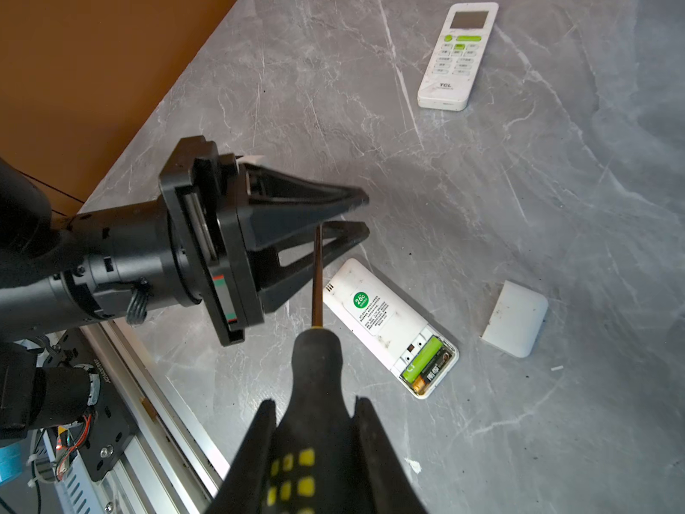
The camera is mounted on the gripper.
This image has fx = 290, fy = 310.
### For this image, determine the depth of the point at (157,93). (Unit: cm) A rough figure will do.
It's 52 centimeters away.

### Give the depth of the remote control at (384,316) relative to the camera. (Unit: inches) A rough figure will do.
Approximately 11 inches.

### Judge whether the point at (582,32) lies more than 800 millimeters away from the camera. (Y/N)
N.

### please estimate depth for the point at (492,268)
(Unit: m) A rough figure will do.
Maybe 0.28 meters.

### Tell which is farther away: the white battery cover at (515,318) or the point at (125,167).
I think the point at (125,167).

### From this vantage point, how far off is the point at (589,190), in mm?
Somewhere near 283 millimeters.

